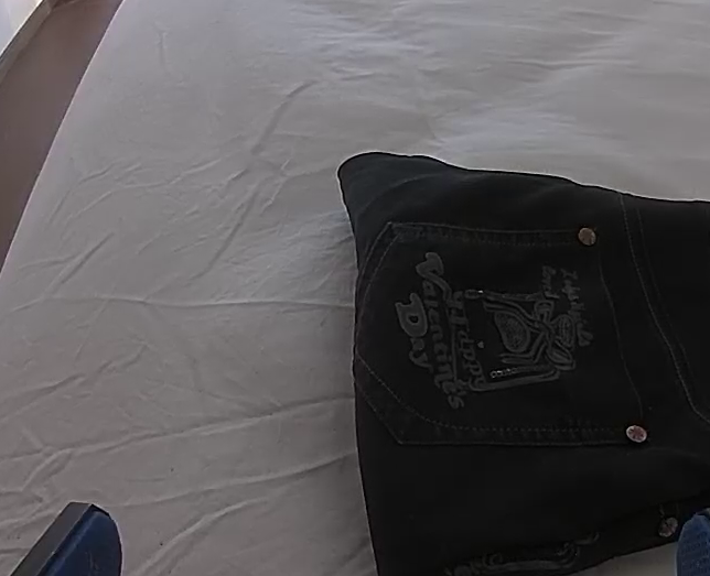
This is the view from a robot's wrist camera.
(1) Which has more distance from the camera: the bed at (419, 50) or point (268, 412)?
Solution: bed at (419, 50)
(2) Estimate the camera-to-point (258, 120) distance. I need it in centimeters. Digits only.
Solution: 49.2
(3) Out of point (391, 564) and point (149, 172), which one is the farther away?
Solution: point (149, 172)
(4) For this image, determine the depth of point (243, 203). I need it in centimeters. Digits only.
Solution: 42.8
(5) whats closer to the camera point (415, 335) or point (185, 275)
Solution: point (415, 335)
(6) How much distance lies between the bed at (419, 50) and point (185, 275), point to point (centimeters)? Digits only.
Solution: 32.5
